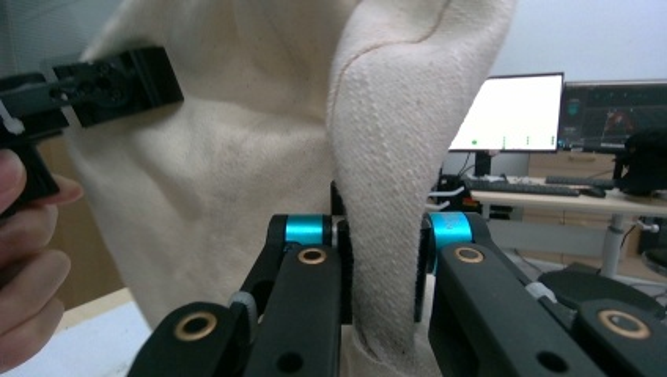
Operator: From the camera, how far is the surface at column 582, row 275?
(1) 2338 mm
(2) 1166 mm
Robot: (2) 1166 mm
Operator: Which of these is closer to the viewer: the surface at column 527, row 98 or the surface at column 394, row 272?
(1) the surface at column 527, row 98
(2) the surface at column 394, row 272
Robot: (2) the surface at column 394, row 272
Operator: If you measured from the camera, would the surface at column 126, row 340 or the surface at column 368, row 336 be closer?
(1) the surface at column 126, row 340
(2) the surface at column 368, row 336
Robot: (2) the surface at column 368, row 336
